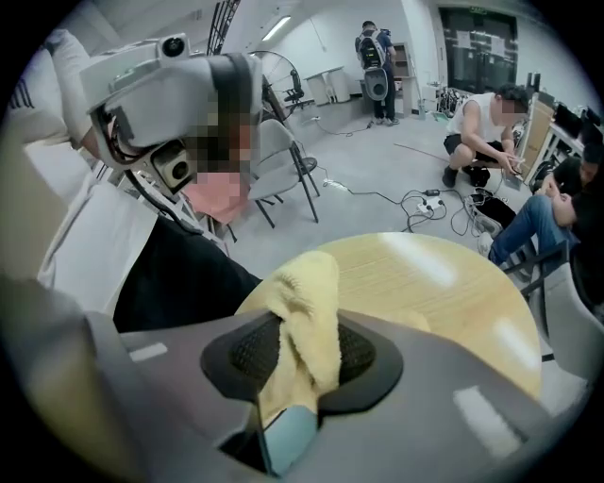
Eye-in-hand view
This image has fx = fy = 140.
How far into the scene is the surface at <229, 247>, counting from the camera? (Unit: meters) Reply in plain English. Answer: It's 1.59 m away.
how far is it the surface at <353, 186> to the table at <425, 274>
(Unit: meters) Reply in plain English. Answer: About 1.37 m.
